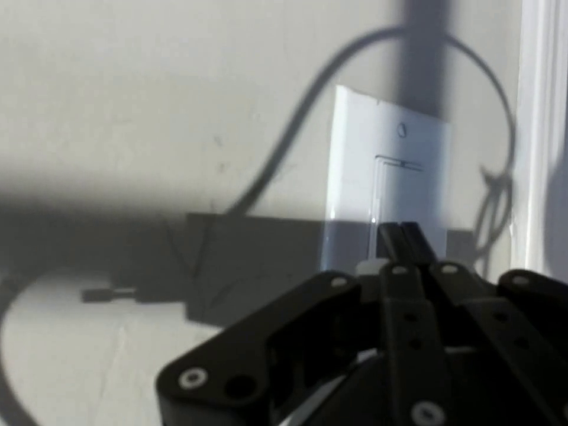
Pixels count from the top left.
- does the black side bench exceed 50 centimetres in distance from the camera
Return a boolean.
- Can't see any black side bench.
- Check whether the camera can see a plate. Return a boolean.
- True
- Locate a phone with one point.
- Not in frame.
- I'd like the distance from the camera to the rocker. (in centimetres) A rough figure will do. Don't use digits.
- Twenty-one centimetres.
